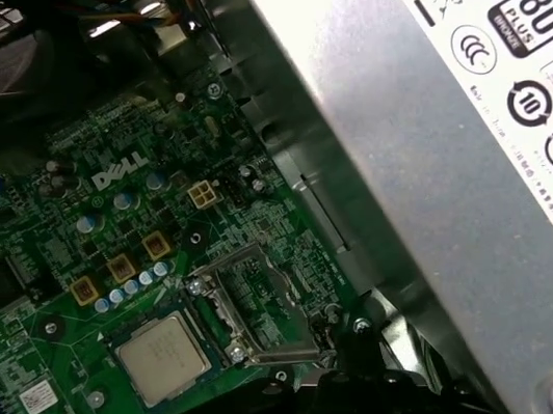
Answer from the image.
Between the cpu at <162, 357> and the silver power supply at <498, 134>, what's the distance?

18.0 centimeters

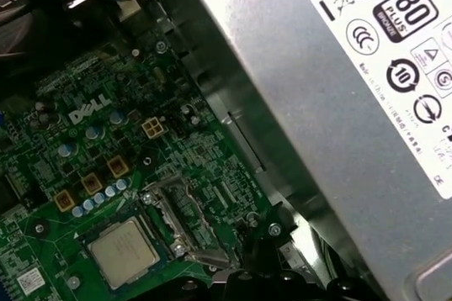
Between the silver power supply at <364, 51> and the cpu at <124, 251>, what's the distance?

18.1 centimeters

